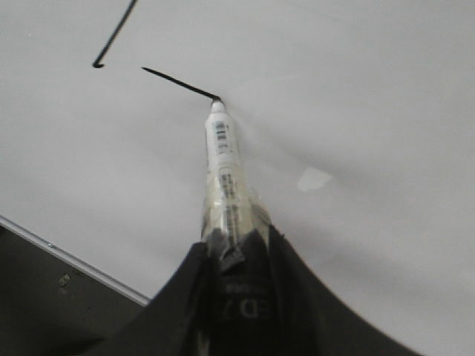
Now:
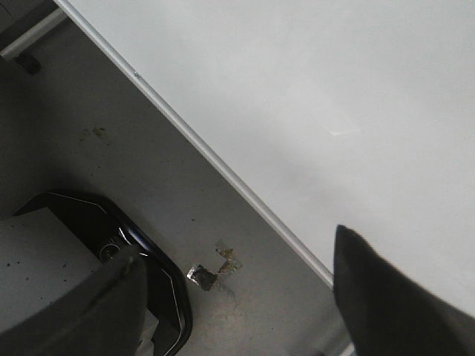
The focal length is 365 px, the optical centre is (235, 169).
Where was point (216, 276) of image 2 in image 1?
out of view
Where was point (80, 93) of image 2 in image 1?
hidden
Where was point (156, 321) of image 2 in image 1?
out of view
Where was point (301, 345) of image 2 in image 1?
out of view
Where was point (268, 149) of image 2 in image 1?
hidden
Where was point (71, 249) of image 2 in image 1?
out of view
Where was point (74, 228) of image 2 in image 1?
out of view
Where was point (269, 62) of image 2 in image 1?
[165, 209]
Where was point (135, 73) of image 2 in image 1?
[51, 245]
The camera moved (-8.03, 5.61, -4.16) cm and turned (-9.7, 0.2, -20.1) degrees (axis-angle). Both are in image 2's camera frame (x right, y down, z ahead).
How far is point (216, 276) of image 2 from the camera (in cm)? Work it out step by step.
Match in image 1: out of view, so can't triangulate
Depth ≈ 103.8 cm
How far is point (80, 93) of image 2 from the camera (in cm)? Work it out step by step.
Match in image 1: hidden, so can't triangulate
Depth ≈ 113.0 cm
